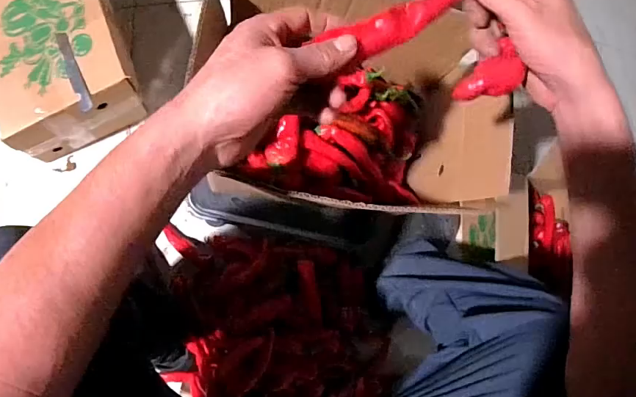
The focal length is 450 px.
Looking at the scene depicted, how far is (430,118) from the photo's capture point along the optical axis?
589 millimetres

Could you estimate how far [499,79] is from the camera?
28.2 cm

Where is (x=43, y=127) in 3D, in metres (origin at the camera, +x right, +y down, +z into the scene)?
(-0.395, -0.114, 0.567)

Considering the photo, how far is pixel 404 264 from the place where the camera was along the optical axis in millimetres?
651

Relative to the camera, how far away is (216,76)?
255mm

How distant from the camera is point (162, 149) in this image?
24.8 cm

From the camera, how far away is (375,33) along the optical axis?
0.302m

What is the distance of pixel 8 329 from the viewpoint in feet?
0.642

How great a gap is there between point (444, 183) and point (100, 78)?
18.99 inches

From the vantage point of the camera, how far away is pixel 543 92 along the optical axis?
0.938 feet

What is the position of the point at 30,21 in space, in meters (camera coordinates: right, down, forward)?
(-0.428, -0.289, 0.554)

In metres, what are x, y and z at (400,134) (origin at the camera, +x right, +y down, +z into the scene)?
(0.114, -0.089, 0.613)

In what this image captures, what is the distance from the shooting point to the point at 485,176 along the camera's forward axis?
18.42 inches

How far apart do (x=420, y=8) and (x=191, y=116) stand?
0.184 m

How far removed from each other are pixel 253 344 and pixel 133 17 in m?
0.648
